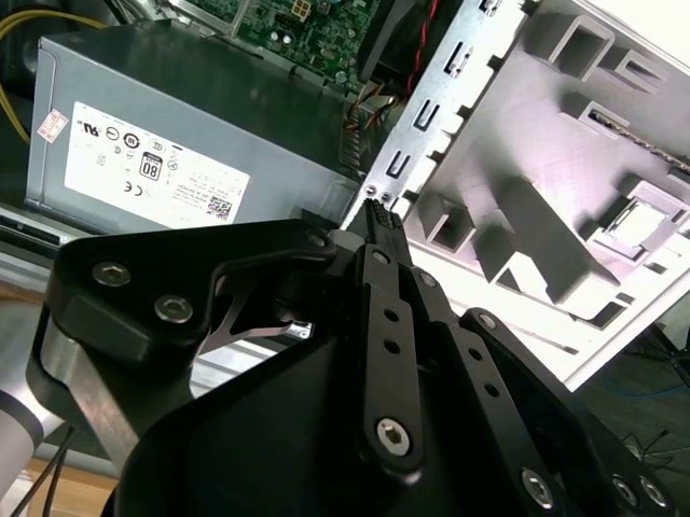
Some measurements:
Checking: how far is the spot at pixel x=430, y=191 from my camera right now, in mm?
358
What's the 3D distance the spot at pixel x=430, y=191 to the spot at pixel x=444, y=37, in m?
0.22
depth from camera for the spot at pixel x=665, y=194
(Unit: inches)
13
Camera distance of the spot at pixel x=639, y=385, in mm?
1672
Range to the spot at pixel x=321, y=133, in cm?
23
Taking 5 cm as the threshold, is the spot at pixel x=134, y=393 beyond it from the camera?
Yes.
